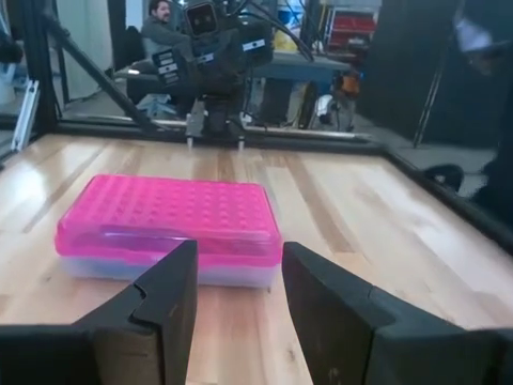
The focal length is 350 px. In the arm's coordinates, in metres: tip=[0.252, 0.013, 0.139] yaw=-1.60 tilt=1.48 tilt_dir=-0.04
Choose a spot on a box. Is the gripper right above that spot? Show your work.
Box: at (170, 218)
Where the gripper would land: below the image
Offset right in the image ≈ -0.038 m
Offset up in the image ≈ 0.194 m
Image right, in the arm's axes = (cos(yaw), sin(yaw)) = (cos(-1.60), sin(-1.60)) = (-0.029, -1.000)
Image up, in the arm's axes = (-sin(yaw), cos(yaw)) = (1.000, -0.029)
Move = offset right * image right + offset up * image up = -0.038 * (-0.029, -1.000) + 0.194 * (1.000, -0.029) = (0.195, 0.032) m
Target = tip + move = (0.252, 0.013) + (0.195, 0.032) = (0.447, 0.045) m
Distance to move = sqrt(0.195^2 + 0.032^2) = 0.198 m
Lined up (within 0.02 m)? 0.198 >= 0.02, so no
